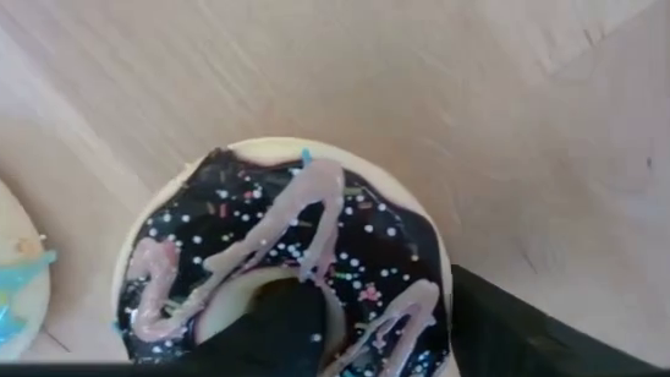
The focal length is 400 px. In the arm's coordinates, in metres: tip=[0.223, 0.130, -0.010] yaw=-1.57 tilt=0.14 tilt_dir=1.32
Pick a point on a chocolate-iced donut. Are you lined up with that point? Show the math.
Chocolate-iced donut: at (246, 202)
Spot straight below the gripper: (390, 288)
Offset right in the image ≈ -0.027 m
Offset up in the image ≈ 0.032 m
Image right, in the arm's axes = (cos(yaw), sin(yaw)) = (cos(-1.57), sin(-1.57)) = (0.001, -1.000)
Image up, in the arm's axes = (-sin(yaw), cos(yaw)) = (1.000, 0.001)
Move = offset right × image right + offset up × image up = -0.027 × (0.001, -1.000) + 0.032 × (1.000, 0.001) = (0.032, 0.027) m
New position = tip + move = (0.223, 0.130) + (0.032, 0.027) = (0.255, 0.157) m
Distance to move = √(0.032² + 0.027²) = 0.042 m
Lined up (within 0.02 m)? 0.042 ≥ 0.02, so no
